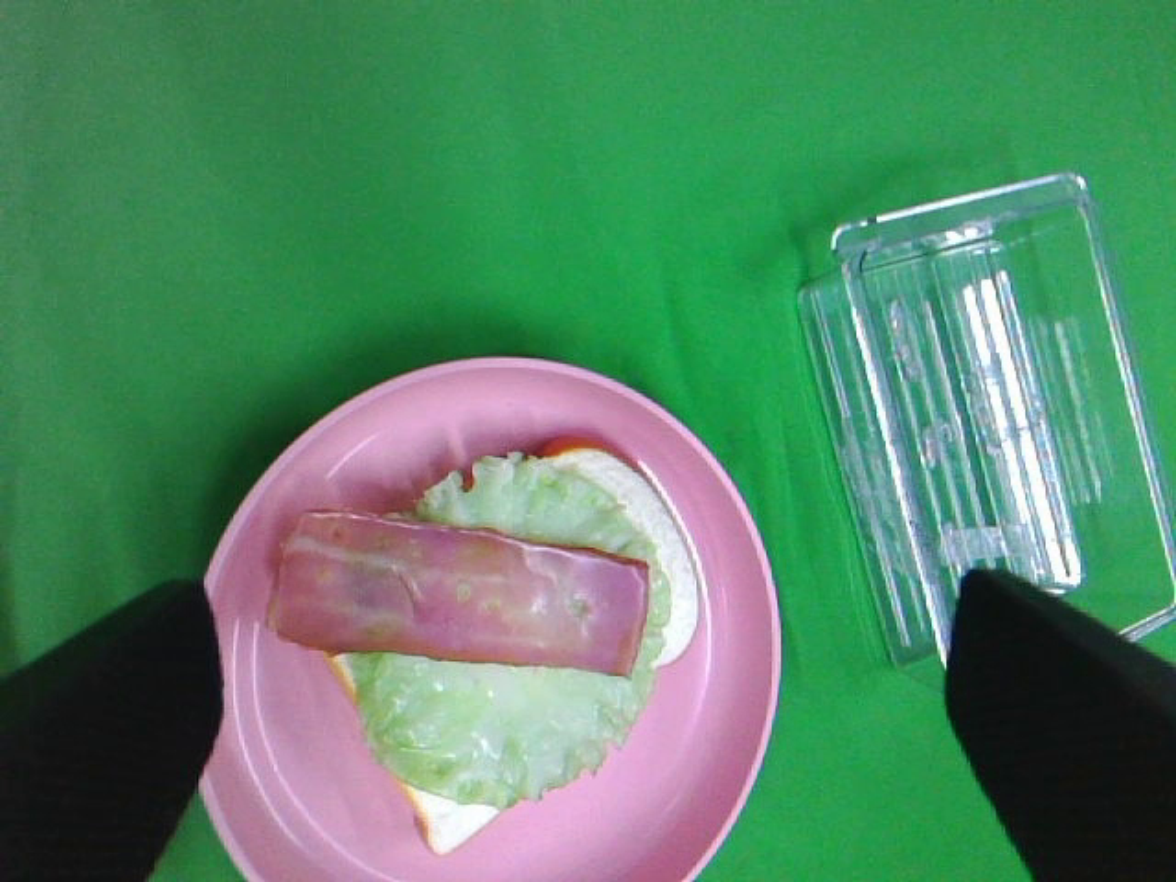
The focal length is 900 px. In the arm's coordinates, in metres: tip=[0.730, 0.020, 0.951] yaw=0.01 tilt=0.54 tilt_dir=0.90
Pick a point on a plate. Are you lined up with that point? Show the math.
Plate: at (304, 807)
Going straight down, the gripper lands at: (369, 518)
Gap right in the picture ≈ -0.016 m
Gap up in the picture ≈ -0.097 m
Picture right, in the arm's axes = (cos(yaw), sin(yaw)) = (cos(0.01), sin(0.01)) = (1.000, 0.010)
Picture up, in the arm's axes = (-sin(yaw), cos(yaw)) = (-0.010, 1.000)
Move = gap right · picture right + gap up · picture up = -0.016 · (1.000, 0.010) + (-0.097) · (-0.010, 1.000) = (-0.015, -0.097) m
New position = tip + move = (0.730, 0.020) + (-0.015, -0.097) = (0.715, -0.077) m
Length of the move = √((-0.015)² + (-0.097)²) = 0.098 m
Lined up (within 0.02 m)? 0.098 ≥ 0.02, so no
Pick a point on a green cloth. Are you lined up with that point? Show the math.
Green cloth: at (276, 206)
Going straight down, the gripper lands at: (369, 518)
Gap right in the picture ≈ -0.030 m
Gap up in the picture ≈ 0.106 m
Picture right, in the arm's axes = (cos(yaw), sin(yaw)) = (cos(0.01), sin(0.01)) = (1.000, 0.010)
Picture up, in the arm's axes = (-sin(yaw), cos(yaw)) = (-0.010, 1.000)
Move = gap right · picture right + gap up · picture up = -0.030 · (1.000, 0.010) + 0.106 · (-0.010, 1.000) = (-0.031, 0.106) m
New position = tip + move = (0.730, 0.020) + (-0.031, 0.106) = (0.699, 0.126) m
Length of the move = √((-0.031)² + 0.106²) = 0.110 m
Lined up (within 0.02 m)? 0.110 ≥ 0.02, so no
